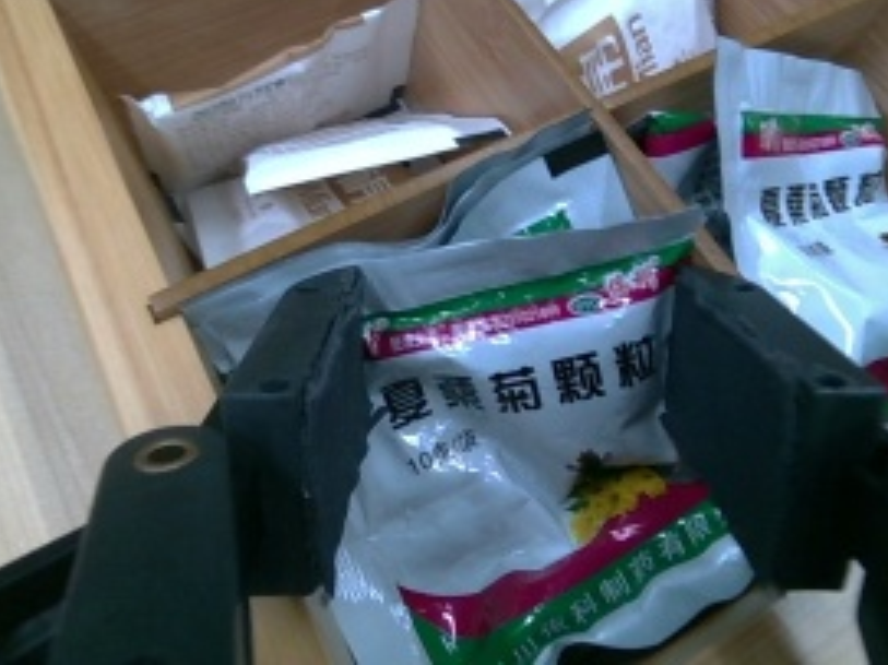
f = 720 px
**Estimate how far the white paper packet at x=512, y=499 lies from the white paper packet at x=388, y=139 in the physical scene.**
Going straight from the white paper packet at x=388, y=139 to the white paper packet at x=512, y=499 covers 2.7 inches.

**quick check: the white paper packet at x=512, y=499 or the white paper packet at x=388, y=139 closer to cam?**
Comparing how far the white paper packet at x=512, y=499 and the white paper packet at x=388, y=139 are from the camera, the nearer is the white paper packet at x=512, y=499.

